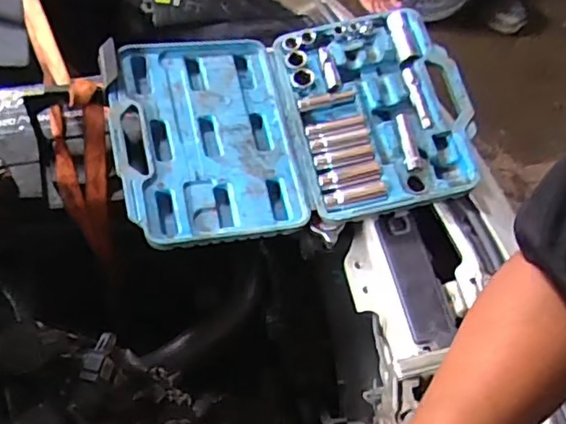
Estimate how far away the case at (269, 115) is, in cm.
63.7
